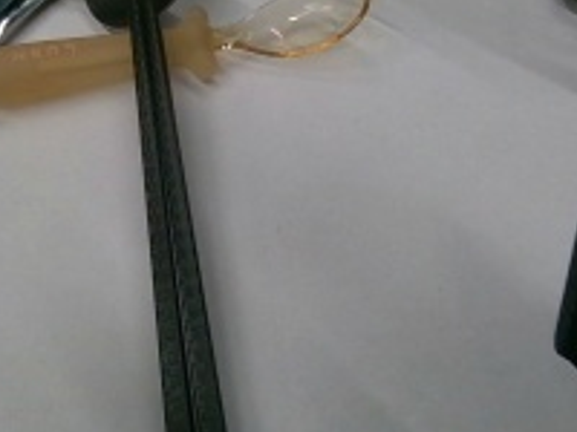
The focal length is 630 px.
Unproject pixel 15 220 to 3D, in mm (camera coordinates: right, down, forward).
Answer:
(-75, 1, 165)

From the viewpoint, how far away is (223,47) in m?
0.197

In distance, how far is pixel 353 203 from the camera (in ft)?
0.548

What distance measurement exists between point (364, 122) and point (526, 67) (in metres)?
0.052

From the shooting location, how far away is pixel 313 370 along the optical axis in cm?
14.1

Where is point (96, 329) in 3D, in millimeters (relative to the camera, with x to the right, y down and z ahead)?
(-46, 27, 146)

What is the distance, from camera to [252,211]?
0.544 feet

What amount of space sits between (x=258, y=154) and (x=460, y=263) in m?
0.060

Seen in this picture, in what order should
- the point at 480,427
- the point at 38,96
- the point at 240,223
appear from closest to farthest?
the point at 480,427
the point at 240,223
the point at 38,96

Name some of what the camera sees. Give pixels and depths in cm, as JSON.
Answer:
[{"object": "black chopsticks", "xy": [163, 191], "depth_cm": 15.6}]

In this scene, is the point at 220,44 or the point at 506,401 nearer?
the point at 506,401

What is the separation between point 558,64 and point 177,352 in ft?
0.459

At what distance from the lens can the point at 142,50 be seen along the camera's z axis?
0.591 ft

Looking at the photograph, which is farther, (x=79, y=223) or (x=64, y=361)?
(x=79, y=223)

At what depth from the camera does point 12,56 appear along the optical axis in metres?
0.180

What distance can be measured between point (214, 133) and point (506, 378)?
0.320 feet

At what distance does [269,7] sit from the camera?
0.697 feet

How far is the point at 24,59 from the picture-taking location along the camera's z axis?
0.592ft
